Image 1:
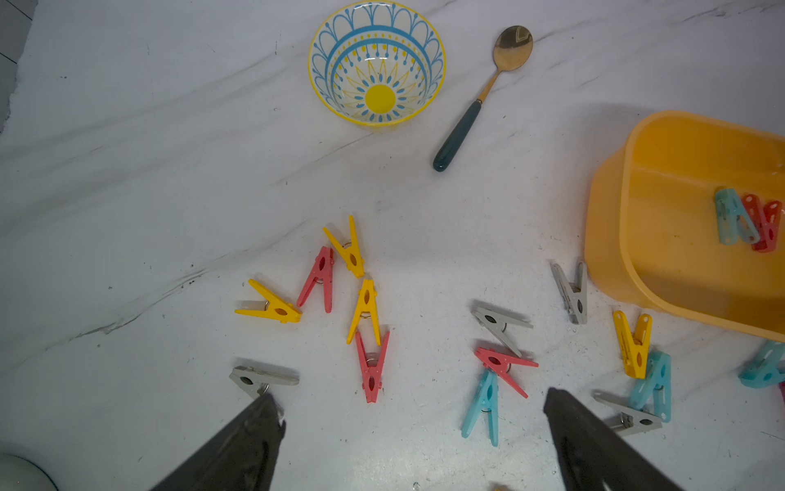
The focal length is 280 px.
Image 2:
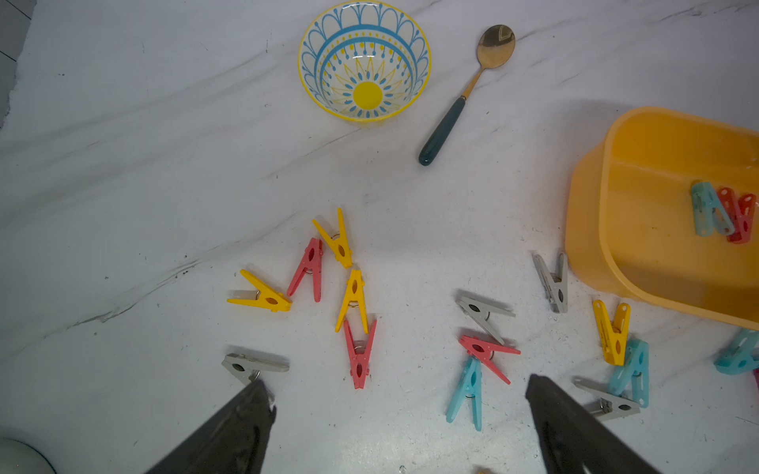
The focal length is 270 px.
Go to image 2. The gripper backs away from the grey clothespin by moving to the left.
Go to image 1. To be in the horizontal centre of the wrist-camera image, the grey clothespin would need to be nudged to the left.
